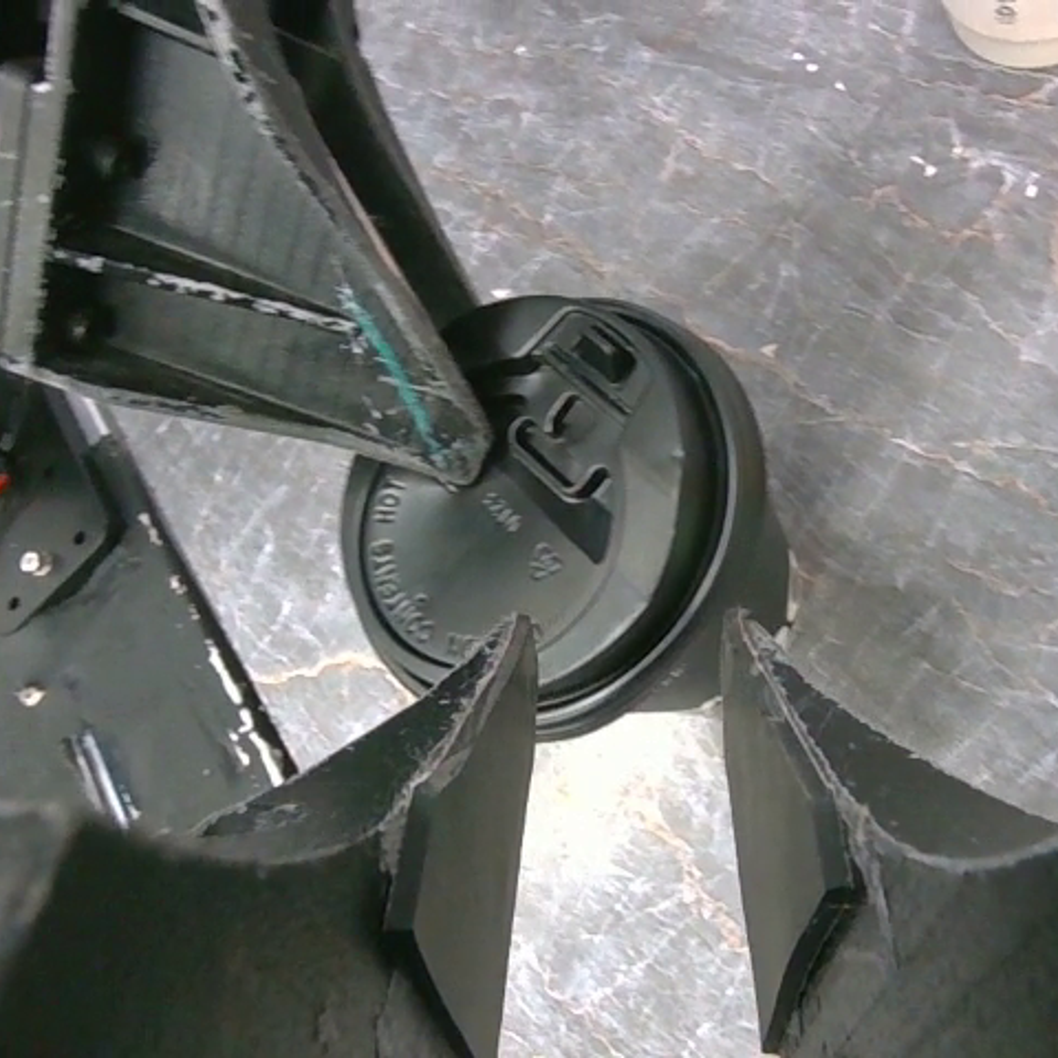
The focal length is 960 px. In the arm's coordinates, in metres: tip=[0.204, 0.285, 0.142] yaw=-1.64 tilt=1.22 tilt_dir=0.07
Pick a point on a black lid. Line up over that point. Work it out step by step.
Black lid: pixel (574, 541)
Where the gripper would land: (672, 661)
Offset right in the picture ≈ -0.018 m
Offset up in the picture ≈ 0.023 m
Picture right, in the arm's axes = (cos(yaw), sin(yaw)) = (cos(-1.64), sin(-1.64)) = (-0.069, -0.998)
Picture up, in the arm's axes = (-sin(yaw), cos(yaw)) = (0.998, -0.069)
Move = offset right × picture right + offset up × picture up = -0.018 × (-0.069, -0.998) + 0.023 × (0.998, -0.069) = (0.024, 0.016) m
Goal = tip + move = (0.204, 0.285) + (0.024, 0.016) = (0.228, 0.301) m
Distance to move = √(0.024² + 0.016²) = 0.029 m
Lined up to begin with (within 0.02 m)? 0.029 ≥ 0.02, so no
